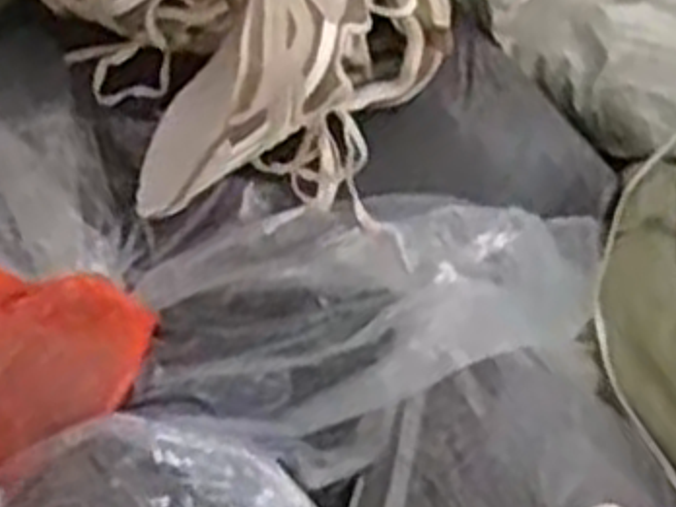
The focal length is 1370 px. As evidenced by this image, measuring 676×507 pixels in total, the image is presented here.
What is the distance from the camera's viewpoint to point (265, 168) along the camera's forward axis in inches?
40.66

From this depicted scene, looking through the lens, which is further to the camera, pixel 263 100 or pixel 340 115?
pixel 340 115

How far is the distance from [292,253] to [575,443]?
0.836 ft

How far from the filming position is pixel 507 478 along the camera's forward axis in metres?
0.90

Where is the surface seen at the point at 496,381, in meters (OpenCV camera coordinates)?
(0.107, 0.086, 0.948)

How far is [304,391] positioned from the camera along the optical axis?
3.173 feet

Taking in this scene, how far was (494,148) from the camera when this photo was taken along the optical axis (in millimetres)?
1199

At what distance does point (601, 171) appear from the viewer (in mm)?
1209

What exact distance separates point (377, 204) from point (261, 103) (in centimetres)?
19.0

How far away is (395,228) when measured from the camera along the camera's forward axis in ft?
3.54

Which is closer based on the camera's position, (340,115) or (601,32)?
(340,115)

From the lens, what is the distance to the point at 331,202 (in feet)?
3.48

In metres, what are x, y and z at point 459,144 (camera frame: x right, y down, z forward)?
(0.104, -0.094, 1.193)

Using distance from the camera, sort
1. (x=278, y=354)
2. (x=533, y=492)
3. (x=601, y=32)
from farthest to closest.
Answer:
1. (x=601, y=32)
2. (x=278, y=354)
3. (x=533, y=492)

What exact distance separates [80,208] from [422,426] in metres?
0.31

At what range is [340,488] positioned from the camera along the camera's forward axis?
94.4 centimetres

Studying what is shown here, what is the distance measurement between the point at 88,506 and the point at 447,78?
1.806ft

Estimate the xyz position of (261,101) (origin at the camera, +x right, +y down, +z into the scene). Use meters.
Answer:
(-0.052, -0.103, 0.926)

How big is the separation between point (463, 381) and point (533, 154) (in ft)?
1.04

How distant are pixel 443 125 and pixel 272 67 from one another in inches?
11.82

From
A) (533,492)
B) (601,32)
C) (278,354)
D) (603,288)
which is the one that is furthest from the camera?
(601,32)

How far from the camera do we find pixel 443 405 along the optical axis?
3.081ft

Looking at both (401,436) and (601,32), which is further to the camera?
(601,32)
